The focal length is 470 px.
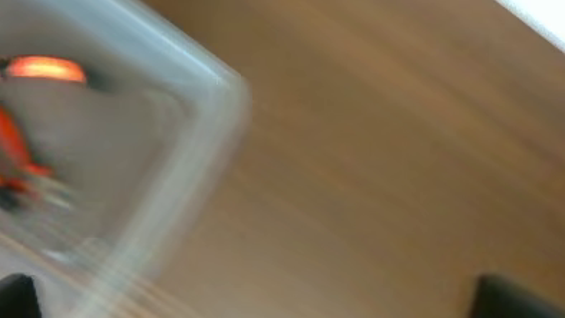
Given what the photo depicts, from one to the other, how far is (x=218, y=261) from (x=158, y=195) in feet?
0.231

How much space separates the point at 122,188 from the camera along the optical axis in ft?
1.141

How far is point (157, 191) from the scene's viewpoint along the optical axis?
13.99 inches

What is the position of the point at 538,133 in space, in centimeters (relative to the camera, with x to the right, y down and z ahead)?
(24.5, -2.5, 46.4)

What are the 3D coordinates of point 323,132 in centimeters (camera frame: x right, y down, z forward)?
(3.4, -2.3, 39.7)

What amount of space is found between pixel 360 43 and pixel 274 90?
0.091m

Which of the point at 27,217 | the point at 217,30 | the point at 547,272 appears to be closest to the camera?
the point at 27,217

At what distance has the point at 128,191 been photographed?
34.9cm

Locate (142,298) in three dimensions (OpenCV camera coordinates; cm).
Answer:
(-10.6, 10.5, 35.2)

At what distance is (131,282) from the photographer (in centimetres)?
34.9

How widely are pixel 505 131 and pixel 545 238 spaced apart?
4.31 inches

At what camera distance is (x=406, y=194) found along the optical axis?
42.0 cm

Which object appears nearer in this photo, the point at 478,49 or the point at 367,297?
the point at 367,297

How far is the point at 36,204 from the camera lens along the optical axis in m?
0.329

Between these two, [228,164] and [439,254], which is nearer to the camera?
[228,164]

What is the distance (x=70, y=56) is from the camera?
0.336m

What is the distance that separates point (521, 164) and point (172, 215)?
0.328 meters

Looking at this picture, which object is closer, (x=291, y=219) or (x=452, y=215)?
(x=291, y=219)

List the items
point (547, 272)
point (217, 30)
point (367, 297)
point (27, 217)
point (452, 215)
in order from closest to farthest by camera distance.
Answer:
1. point (27, 217)
2. point (217, 30)
3. point (367, 297)
4. point (452, 215)
5. point (547, 272)

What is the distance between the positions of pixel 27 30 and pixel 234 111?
16.7cm

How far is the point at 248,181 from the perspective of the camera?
37.7 centimetres

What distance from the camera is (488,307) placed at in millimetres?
87

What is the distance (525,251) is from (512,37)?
0.203 m
